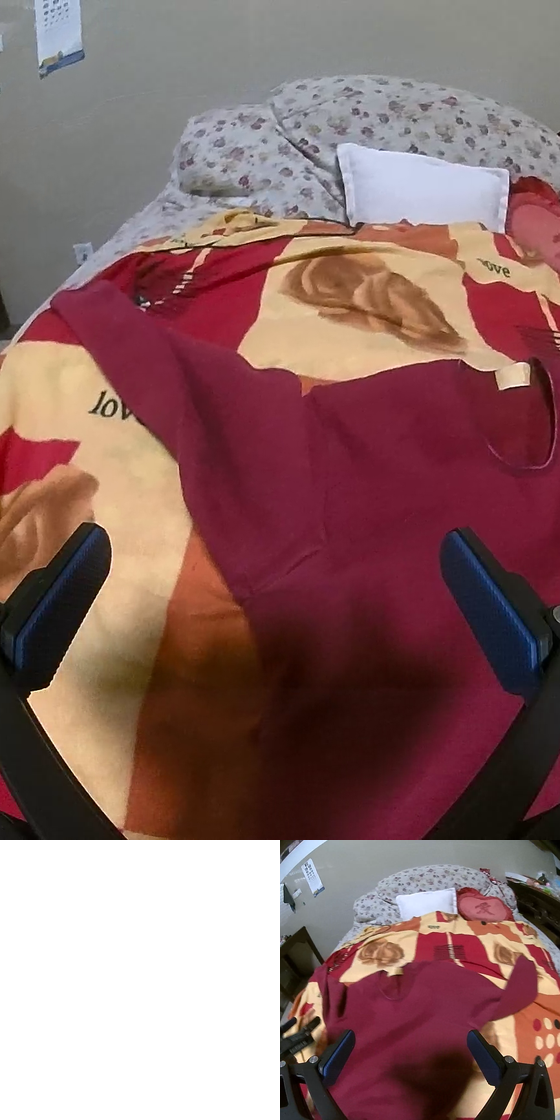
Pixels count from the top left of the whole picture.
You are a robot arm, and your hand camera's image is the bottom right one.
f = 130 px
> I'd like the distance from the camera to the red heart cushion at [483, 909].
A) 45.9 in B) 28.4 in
B) 28.4 in
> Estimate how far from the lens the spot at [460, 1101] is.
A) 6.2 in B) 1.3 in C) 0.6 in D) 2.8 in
A) 6.2 in
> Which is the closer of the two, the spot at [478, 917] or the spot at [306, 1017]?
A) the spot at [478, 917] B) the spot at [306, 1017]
B) the spot at [306, 1017]
